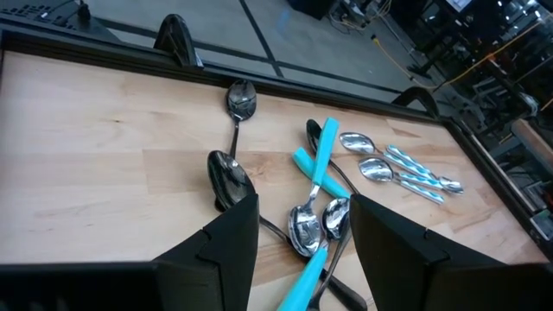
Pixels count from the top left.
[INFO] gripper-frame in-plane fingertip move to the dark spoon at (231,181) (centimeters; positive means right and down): [-5.1, 4.4]
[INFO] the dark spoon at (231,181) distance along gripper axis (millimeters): 118
